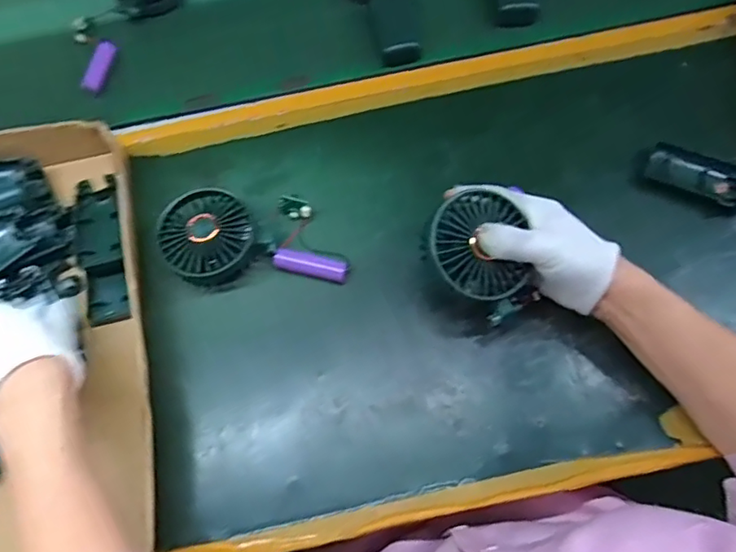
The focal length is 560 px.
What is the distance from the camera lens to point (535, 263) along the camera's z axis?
1.388ft

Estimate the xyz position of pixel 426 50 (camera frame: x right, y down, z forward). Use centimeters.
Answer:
(7.2, -28.0, 69.4)

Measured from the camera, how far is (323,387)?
0.47 meters

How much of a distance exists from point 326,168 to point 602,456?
357 mm

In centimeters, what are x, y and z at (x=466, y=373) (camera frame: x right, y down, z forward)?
(8.2, 8.2, 47.1)

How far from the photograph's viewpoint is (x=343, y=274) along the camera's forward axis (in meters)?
0.50

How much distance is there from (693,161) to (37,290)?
61.2 cm

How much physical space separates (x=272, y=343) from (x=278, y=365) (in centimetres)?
2.1

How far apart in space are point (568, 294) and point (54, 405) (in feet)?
1.25

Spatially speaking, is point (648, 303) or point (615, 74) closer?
point (648, 303)

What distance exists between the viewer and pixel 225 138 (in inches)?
22.76

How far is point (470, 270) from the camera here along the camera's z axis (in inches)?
16.85

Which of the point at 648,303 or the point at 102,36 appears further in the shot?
the point at 102,36

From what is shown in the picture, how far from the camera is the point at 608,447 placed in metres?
0.44

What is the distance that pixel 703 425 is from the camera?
434 millimetres

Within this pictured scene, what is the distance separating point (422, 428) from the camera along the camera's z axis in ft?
1.51

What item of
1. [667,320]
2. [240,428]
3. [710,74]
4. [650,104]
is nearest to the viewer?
[667,320]

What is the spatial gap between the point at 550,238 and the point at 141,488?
35.0cm

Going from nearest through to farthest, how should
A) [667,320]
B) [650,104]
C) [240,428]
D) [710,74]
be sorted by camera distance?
1. [667,320]
2. [240,428]
3. [710,74]
4. [650,104]

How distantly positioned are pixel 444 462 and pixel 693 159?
1.175 feet

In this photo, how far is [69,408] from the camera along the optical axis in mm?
374

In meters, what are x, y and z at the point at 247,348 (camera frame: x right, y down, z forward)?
(-0.108, 0.065, 0.493)

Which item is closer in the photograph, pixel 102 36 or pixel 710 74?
pixel 710 74
